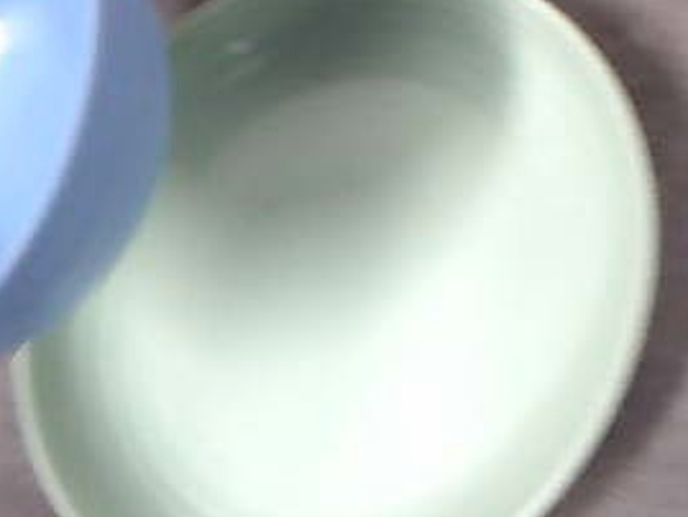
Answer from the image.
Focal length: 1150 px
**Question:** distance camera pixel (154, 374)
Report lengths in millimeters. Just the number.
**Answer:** 361

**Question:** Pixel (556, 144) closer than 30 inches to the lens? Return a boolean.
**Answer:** true

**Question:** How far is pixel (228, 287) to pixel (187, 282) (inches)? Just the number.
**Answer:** 0.6

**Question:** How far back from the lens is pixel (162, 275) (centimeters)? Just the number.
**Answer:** 37.1

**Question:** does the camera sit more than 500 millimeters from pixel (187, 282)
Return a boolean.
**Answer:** false

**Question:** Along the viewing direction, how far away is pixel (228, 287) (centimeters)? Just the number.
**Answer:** 36.1

